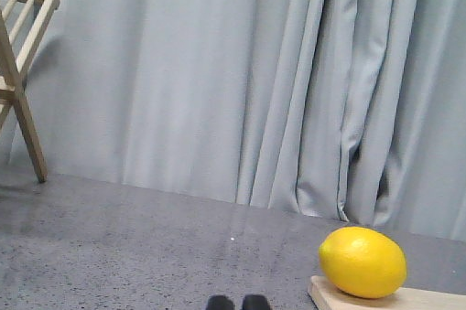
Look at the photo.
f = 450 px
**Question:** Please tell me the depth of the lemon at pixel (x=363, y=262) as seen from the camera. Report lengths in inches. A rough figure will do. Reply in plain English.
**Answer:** Relative to the camera, the lemon at pixel (x=363, y=262) sits at a depth of 16 in.

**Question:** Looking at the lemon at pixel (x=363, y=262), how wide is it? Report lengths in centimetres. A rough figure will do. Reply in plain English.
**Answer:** The lemon at pixel (x=363, y=262) is roughly 8 cm across.

